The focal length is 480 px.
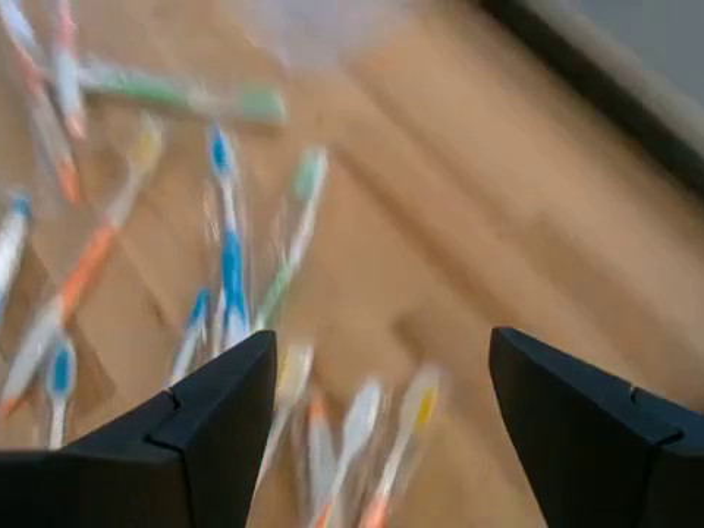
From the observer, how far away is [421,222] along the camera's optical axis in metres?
0.277

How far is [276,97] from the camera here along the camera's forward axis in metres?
0.305

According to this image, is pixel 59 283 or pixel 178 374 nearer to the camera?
pixel 178 374

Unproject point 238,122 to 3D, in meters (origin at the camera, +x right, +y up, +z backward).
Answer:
(-0.072, 0.090, -0.301)

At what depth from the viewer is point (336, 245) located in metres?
0.275

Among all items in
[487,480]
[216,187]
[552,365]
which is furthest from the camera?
[216,187]

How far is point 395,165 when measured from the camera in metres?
0.289

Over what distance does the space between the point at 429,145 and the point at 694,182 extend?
0.151 metres

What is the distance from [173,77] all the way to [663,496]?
1.104 ft

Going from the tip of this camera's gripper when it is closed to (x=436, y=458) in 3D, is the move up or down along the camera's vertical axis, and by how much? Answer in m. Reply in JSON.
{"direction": "down", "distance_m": 0.079}

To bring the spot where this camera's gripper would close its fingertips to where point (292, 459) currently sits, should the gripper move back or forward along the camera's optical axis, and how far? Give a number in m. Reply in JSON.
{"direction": "forward", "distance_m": 0.129}

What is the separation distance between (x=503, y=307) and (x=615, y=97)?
0.145 metres

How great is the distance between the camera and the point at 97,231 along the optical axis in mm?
282

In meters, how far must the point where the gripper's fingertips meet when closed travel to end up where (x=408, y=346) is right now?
0.151

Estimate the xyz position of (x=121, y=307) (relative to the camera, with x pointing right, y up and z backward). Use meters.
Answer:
(-0.132, -0.025, -0.268)

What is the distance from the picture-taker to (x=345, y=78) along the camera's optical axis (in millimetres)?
309

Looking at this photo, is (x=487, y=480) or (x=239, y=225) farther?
(x=239, y=225)

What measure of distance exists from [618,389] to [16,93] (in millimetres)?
386

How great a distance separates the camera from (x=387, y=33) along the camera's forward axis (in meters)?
0.317

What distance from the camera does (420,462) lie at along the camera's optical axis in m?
0.238

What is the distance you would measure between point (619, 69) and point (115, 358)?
1.106 ft

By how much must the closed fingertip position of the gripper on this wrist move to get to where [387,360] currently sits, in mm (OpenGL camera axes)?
(10, -33, -145)

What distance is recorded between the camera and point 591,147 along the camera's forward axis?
287 millimetres

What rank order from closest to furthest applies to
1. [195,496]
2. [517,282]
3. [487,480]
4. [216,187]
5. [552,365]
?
[195,496] < [552,365] < [487,480] < [517,282] < [216,187]

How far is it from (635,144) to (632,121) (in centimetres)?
1.4

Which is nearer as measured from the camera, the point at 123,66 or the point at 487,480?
the point at 487,480

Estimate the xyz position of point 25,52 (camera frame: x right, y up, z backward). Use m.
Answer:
(-0.229, 0.148, -0.326)
